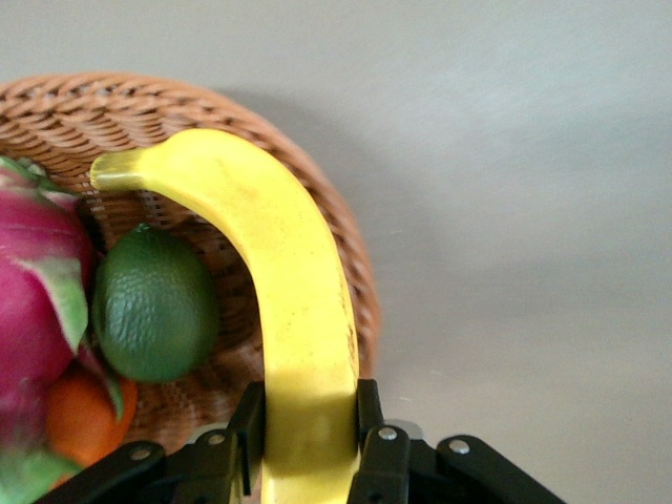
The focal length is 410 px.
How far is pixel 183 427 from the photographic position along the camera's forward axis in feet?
0.83

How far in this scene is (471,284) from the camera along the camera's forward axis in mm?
266

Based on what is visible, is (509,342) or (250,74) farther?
(509,342)

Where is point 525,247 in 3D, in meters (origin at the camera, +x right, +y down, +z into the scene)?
(0.120, -0.004, 0.260)

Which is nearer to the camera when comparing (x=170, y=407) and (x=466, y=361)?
(x=170, y=407)

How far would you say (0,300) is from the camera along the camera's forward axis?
16.9 centimetres

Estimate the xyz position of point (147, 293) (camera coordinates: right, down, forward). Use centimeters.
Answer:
(-9.5, 2.0, 20.1)

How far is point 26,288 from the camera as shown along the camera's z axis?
0.569 ft

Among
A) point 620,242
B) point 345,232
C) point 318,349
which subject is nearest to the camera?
point 318,349

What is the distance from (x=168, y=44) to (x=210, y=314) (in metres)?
0.16

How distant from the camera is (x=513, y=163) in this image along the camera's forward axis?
0.25m

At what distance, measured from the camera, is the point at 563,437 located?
0.29 metres

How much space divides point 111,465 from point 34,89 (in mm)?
170

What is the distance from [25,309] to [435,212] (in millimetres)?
218

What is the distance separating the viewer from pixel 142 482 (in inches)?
4.00

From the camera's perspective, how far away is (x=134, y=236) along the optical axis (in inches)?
8.35

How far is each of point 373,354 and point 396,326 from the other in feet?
0.26

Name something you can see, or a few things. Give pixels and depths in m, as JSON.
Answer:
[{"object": "banana", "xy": [299, 305], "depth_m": 0.143}]
